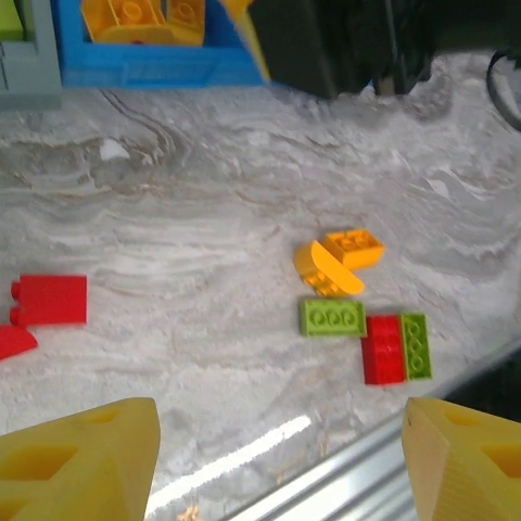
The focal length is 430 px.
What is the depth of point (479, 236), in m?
0.515
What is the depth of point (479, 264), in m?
0.504
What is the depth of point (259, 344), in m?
0.354
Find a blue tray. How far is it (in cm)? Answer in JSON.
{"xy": [221, 62], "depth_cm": 33.0}
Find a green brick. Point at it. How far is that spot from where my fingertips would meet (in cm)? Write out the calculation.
Where the fingertips would meet: at (280, 421), depth ≈ 9.3 cm
Green brick: at (326, 317), depth ≈ 37.6 cm
Forward = object depth − fingertip depth = 37.6 − 9.3 = 28.3 cm
Right of the fingertips ≈ 4.4 cm
Down from the fingertips ≈ 1.5 cm
Total distance = √(forward² + right² + down²) = √(28.3² + 4.4² + 1.5²) = 28.7 cm
